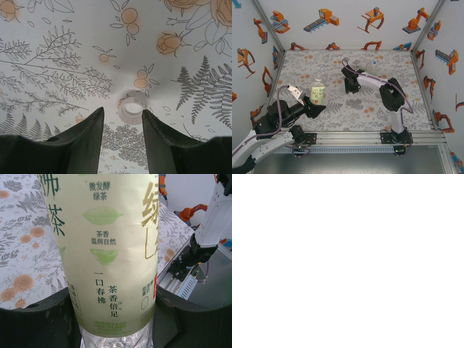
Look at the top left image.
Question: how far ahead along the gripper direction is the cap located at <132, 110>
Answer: 11 mm.

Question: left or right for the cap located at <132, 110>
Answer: Right.

